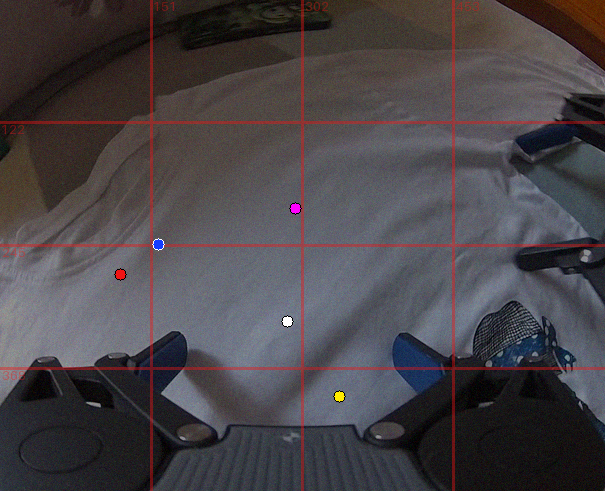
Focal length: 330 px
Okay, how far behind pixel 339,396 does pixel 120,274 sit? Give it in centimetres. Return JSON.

{"estimate_cm": 2.7}

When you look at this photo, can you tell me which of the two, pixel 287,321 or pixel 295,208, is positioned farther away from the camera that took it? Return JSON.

{"estimate": "pixel 295,208"}

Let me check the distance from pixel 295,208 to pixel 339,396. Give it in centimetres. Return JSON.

{"estimate_cm": 10.3}

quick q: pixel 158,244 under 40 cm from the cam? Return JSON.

{"estimate": true}

